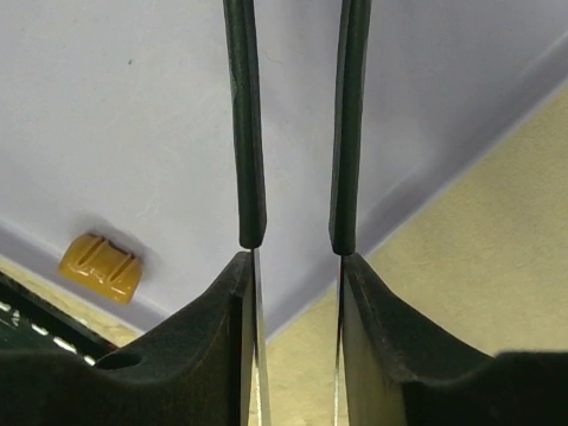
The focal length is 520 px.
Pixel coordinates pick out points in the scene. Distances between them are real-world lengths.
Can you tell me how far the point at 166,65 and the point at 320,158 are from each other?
0.210 ft

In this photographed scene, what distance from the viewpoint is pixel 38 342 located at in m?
0.262

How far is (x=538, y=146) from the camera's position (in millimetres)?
190

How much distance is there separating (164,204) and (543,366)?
0.623ft

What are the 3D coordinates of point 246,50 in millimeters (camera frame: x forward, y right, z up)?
(114, -8, 36)

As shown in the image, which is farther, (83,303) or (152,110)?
(83,303)

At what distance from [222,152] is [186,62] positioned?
0.117 ft

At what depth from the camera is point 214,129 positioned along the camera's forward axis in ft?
0.627

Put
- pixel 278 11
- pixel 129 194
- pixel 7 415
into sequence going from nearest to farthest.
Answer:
pixel 7 415
pixel 278 11
pixel 129 194

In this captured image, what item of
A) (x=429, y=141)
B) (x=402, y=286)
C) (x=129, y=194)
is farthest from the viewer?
(x=402, y=286)

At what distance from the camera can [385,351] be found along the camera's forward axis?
0.249 ft

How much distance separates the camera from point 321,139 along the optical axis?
19.0 cm

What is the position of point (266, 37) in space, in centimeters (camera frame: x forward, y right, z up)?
(17.1, -0.6, 5.8)

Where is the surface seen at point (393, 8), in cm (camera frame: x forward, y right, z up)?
(16.3, 3.5, 6.5)

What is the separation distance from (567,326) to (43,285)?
0.249 m

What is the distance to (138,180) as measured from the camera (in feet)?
0.673

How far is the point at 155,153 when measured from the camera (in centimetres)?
19.8

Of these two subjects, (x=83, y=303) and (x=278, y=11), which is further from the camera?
(x=83, y=303)

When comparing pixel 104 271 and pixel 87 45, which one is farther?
pixel 104 271

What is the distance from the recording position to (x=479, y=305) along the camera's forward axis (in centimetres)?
23.7

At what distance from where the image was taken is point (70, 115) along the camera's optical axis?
0.628 ft

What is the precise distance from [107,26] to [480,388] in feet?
0.556

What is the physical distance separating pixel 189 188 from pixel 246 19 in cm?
10.3
